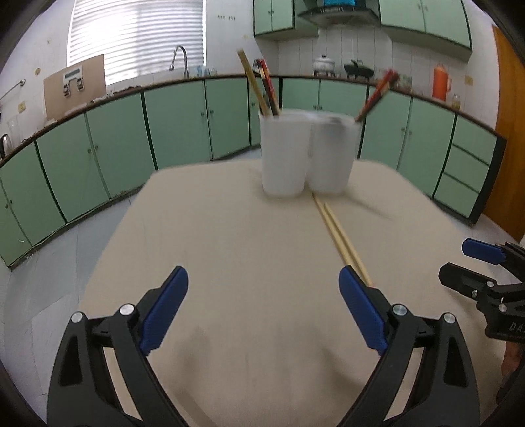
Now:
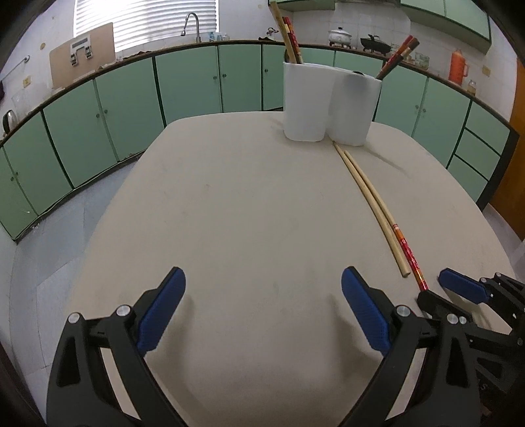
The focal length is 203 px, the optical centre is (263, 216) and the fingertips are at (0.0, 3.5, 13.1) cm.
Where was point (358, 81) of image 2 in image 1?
[335, 131]
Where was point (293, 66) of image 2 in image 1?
[268, 121]
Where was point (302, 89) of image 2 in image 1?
[277, 144]
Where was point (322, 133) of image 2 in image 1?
[301, 185]
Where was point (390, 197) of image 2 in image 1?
[366, 254]
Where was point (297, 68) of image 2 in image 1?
[272, 124]
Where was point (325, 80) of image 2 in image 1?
[301, 133]
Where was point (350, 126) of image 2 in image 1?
[330, 176]
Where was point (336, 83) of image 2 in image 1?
[313, 135]
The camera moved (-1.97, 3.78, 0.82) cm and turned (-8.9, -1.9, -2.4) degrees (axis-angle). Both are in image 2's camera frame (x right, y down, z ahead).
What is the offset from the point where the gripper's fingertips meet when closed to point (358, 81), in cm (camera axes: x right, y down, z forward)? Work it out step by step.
Same point in image 1: (335, 131)
Lens distortion: too large to triangulate
Estimated depth ~ 21.1 cm
Right of the camera ~ 13.0 cm
Down from the camera ~ -18.5 cm
Offset = (right, down, depth) - fingertips = (13.0, -18.5, 21.1) - (0.0, 3.5, 13.1) = (13.0, -22.0, 8.0) cm
Would closing now pinch that exact spot? no
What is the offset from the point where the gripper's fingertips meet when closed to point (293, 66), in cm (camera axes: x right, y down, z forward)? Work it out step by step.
Same point in image 1: (268, 121)
Lens distortion: too large to triangulate
Estimated depth ~ 20.9 cm
Right of the camera ~ 3.9 cm
Down from the camera ~ -19.5 cm
Offset = (right, down, depth) - fingertips = (3.9, -19.5, 20.9) - (0.0, 3.5, 13.1) = (3.9, -23.0, 7.8) cm
Would closing now pinch that exact spot? no
